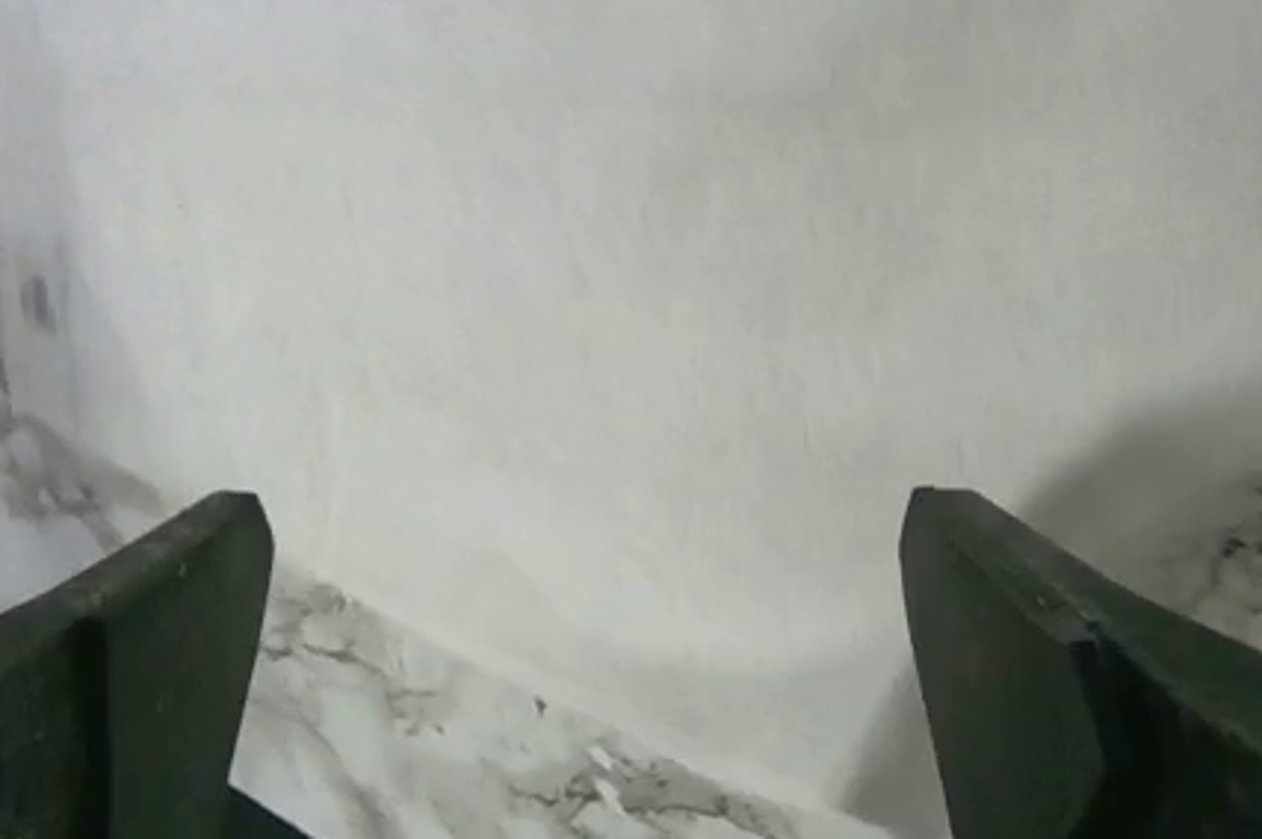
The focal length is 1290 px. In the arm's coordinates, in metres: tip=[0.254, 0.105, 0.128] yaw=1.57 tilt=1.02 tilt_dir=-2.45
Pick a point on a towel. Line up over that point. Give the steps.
Towel: at (781, 78)
Spot straight below the gripper: (1070, 380)
Error right in the image ≈ -0.066 m
Error up in the image ≈ 0.055 m
Image right, in the arm's axes = (cos(yaw), sin(yaw)) = (cos(1.57), sin(1.57)) = (0.001, 1.000)
Image up, in the arm's axes = (-sin(yaw), cos(yaw)) = (-1.000, 0.001)
Move = error right * image right + error up * image up = -0.066 * (0.001, 1.000) + 0.055 * (-1.000, 0.001) = (-0.055, -0.066) m
Target = tip + move = (0.254, 0.105) + (-0.055, -0.066) = (0.199, 0.039) m
Distance to move = sqrt((-0.055)^2 + (-0.066)^2) = 0.086 m
Already lined up (within 0.02 m)? 0.086 >= 0.02, so no
